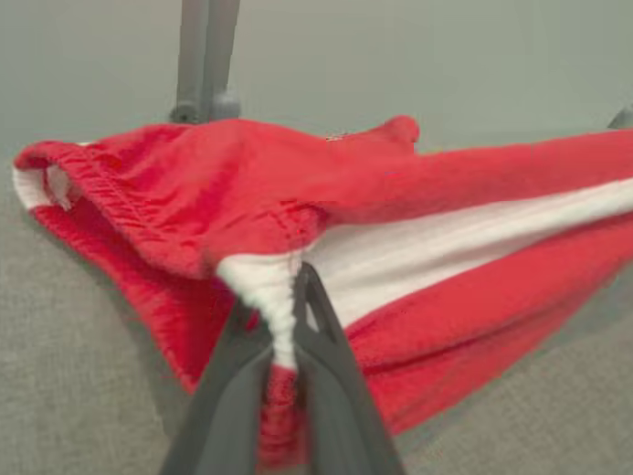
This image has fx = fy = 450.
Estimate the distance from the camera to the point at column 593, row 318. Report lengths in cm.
Approximately 24.9 cm
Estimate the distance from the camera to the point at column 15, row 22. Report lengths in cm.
Approximately 36.1 cm
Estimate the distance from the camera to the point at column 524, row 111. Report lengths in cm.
Approximately 82.3 cm
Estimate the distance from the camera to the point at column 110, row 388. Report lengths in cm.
Approximately 13.7 cm
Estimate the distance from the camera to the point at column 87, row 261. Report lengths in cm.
Approximately 17.3 cm
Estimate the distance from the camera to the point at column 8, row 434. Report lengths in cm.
Approximately 11.7 cm
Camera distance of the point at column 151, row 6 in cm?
Approximately 41.6 cm
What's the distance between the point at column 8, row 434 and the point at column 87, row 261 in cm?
Approximately 7.3 cm
